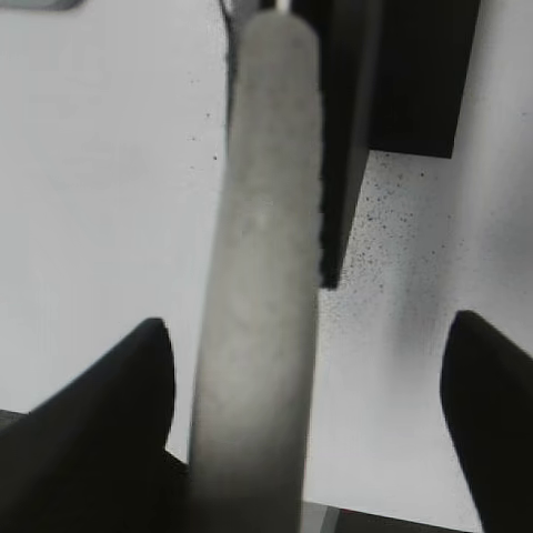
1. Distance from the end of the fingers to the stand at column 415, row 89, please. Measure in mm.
111
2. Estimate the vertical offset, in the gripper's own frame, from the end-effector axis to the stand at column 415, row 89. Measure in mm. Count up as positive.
44
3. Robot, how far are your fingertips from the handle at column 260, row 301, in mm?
52
